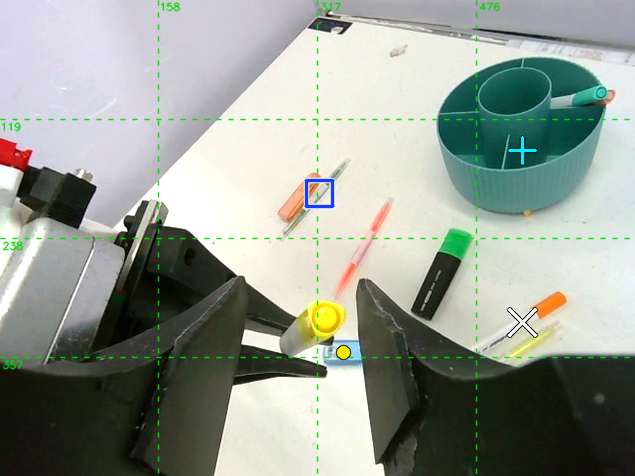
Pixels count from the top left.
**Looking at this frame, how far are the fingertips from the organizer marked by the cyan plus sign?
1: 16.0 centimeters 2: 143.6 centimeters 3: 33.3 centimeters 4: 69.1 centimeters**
3

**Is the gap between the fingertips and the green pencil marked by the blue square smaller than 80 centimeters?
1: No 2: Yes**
2

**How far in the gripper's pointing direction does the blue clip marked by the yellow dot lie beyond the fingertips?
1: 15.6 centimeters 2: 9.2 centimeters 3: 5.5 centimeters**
2

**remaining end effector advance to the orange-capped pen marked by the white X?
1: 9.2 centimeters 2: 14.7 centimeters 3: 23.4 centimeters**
1

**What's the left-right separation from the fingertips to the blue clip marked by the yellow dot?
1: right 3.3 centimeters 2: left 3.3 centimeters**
1

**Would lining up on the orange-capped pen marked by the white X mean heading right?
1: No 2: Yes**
2

